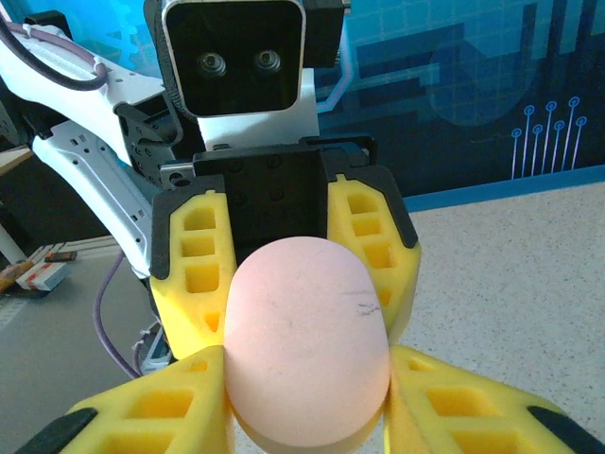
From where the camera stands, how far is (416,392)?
6.7 centimetres

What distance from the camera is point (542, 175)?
719mm

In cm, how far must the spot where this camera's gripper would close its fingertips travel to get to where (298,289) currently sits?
2.0

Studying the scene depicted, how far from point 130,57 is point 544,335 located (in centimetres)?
76.1

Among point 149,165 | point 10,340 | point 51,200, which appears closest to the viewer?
point 149,165

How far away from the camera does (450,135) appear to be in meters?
0.696

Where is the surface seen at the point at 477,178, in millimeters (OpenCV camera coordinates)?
(349, -105, 740)

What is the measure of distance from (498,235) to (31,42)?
64.4 cm

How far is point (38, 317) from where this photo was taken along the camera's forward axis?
0.685 m

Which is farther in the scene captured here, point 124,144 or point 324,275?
point 124,144

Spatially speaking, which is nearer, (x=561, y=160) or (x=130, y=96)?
(x=130, y=96)

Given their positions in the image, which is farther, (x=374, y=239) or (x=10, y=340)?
(x=10, y=340)

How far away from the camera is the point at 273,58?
119 millimetres

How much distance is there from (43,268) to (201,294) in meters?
0.830

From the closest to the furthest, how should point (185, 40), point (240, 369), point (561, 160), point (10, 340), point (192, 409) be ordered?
point (192, 409), point (240, 369), point (185, 40), point (10, 340), point (561, 160)

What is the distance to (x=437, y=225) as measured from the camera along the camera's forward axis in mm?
653

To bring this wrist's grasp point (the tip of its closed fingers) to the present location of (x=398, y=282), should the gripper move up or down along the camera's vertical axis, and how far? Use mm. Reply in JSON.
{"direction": "up", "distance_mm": 19}

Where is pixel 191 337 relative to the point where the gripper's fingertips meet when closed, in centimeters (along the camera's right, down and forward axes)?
(-3.3, -0.5, 1.1)

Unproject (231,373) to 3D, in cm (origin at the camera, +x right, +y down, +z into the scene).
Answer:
(-1.6, 3.1, 8.2)

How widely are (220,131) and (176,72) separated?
4.5 cm

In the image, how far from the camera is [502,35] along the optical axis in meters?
0.597

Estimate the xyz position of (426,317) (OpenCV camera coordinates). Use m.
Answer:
(0.165, 0.116, 0.495)

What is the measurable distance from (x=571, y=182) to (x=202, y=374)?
0.808 metres

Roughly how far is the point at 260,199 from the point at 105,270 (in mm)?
733

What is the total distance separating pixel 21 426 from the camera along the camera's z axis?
492mm

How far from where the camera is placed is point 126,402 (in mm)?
65

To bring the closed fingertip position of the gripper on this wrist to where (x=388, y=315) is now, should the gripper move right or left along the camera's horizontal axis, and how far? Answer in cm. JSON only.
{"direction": "right", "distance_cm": 2.3}
